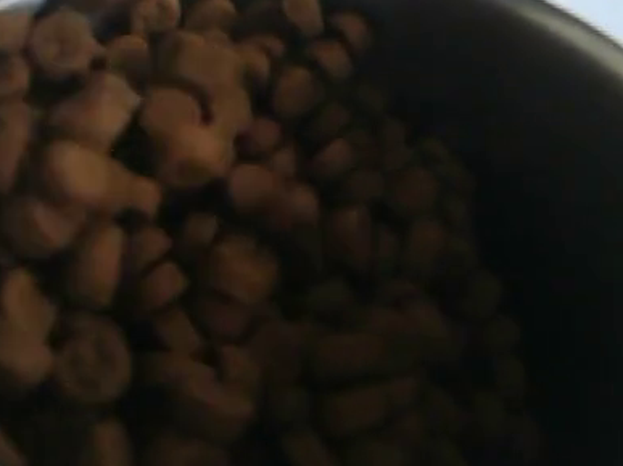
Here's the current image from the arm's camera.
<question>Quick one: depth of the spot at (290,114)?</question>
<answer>4.3in</answer>
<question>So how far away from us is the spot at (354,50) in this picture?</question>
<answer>4.6in</answer>
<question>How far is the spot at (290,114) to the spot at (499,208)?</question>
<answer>1.3in</answer>
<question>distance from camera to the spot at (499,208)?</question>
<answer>4.7in</answer>
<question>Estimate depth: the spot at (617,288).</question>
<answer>4.2in</answer>
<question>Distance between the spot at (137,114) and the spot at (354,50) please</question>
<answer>1.4in</answer>
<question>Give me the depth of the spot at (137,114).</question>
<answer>3.9in</answer>
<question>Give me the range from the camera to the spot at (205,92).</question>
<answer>4.0in</answer>
